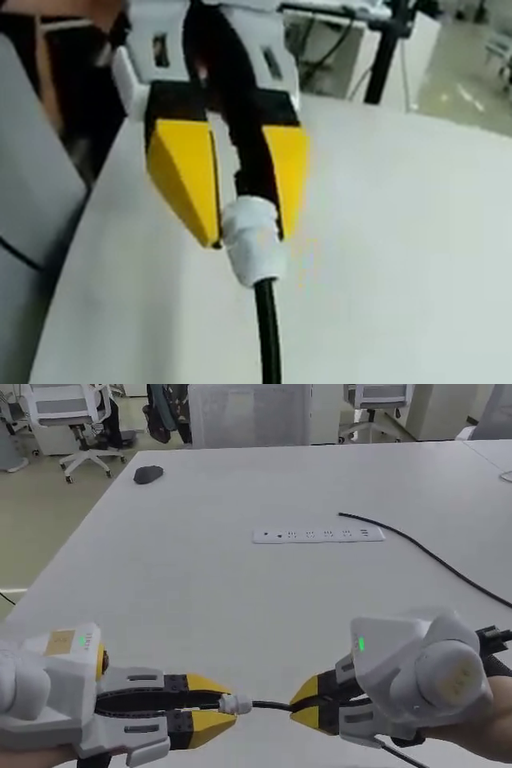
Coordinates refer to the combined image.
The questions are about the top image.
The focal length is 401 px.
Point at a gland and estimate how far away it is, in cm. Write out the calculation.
Pixel: (256, 229)
Edges: (225, 247), (278, 233)
Apparent span = sqrt((278 - 225)^2 + (247 - 233)^2) = 55 px
Actual span: about 1.9 cm
Depth = focal length * actual span / apparent span = 401 * 1.9 / 55 = 13.9 cm
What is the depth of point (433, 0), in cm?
457.0
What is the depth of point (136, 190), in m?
0.346
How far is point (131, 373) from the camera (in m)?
0.217
